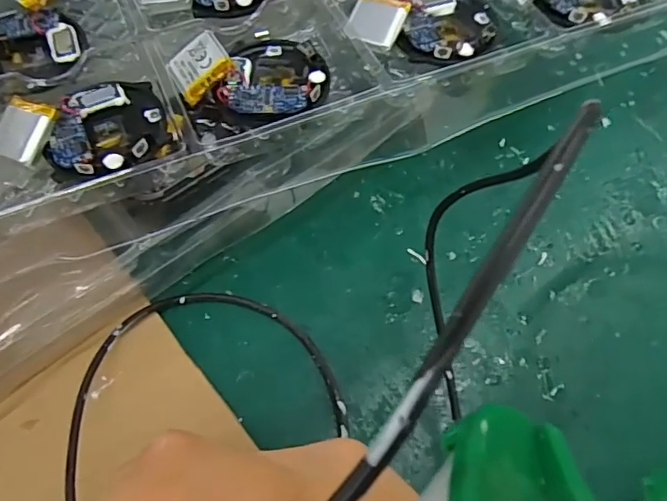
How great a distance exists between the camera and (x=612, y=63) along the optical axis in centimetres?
28.1

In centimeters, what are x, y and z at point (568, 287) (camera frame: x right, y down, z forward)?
(9.6, 1.5, 22.4)

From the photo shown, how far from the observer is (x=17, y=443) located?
172 mm

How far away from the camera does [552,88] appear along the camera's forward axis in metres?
0.27

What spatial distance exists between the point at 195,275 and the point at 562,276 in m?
0.15

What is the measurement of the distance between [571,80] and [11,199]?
0.849 feet

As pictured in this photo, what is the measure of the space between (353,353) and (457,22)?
139 millimetres

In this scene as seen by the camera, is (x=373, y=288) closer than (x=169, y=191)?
No

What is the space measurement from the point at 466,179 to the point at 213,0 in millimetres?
133

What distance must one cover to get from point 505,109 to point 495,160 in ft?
0.11

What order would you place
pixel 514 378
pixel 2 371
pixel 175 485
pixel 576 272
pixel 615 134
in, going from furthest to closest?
1. pixel 615 134
2. pixel 576 272
3. pixel 514 378
4. pixel 2 371
5. pixel 175 485

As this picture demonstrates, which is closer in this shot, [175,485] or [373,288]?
[175,485]

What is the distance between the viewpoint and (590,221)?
239 mm

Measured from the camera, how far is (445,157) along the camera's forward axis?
0.809 feet

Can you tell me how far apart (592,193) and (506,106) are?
0.189 ft

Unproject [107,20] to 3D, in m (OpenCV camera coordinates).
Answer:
(-0.094, -0.095, 0.215)

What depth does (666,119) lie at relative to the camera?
26.9 centimetres

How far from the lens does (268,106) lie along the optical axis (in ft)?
0.61

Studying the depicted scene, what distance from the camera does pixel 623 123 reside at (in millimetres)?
263

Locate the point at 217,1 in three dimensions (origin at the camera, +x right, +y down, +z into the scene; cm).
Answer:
(-4.7, -10.0, 21.1)

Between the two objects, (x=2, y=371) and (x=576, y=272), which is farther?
(x=576, y=272)

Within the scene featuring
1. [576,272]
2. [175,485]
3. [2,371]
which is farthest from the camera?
[576,272]

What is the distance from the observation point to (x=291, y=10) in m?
0.22
